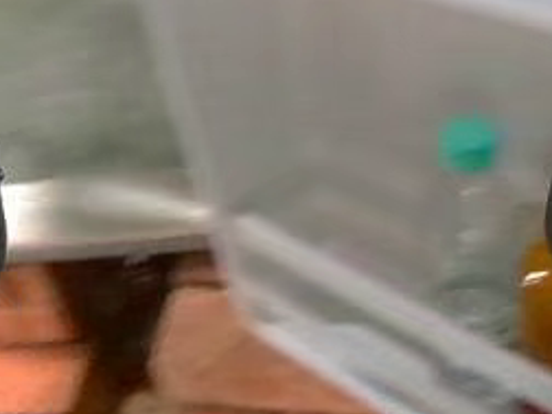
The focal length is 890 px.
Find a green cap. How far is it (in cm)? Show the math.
Pixel: (469, 143)
Edge pixels: (439, 144), (498, 144)
Size in pixels = 498 − 439 = 59 px
Physical size ≈ 3.0 cm
Depth = focal length × physical size / size in pixels = 890 × 3.0 / 59 = 45.3 cm
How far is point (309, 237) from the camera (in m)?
0.588
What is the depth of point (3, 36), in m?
0.811
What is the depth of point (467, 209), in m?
0.493
